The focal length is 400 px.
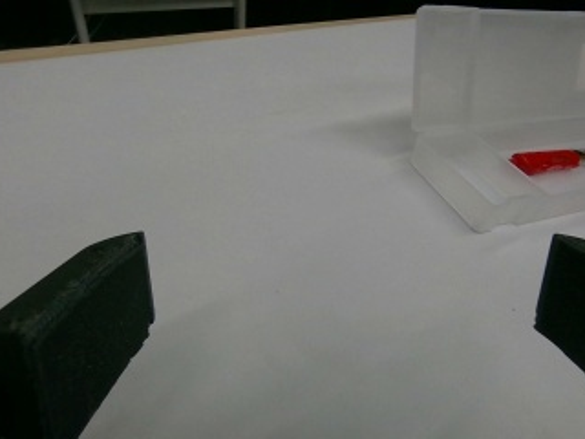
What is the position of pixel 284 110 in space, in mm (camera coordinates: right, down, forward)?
(-6, -82, 300)

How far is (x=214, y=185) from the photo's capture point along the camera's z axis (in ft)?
0.74

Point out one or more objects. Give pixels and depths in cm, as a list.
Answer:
- case [470, 192]: 21.4 cm

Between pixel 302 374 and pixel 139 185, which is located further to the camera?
pixel 139 185

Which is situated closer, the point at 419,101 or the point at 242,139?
the point at 419,101

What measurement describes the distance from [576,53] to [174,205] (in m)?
0.30

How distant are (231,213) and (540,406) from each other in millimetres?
158

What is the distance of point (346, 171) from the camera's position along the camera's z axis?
247 mm

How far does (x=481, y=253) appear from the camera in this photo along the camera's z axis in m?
0.20

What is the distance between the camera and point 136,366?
0.470ft

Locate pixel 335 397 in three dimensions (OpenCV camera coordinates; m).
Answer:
(0.015, 0.063, 0.139)

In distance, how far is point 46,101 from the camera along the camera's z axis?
281 millimetres

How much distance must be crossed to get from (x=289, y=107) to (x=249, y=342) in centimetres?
20.3

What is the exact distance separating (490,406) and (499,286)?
6.3 centimetres

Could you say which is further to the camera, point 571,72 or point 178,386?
point 571,72

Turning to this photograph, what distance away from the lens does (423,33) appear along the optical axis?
226mm

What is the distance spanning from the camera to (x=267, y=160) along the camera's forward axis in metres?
0.25

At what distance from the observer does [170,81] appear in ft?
1.05
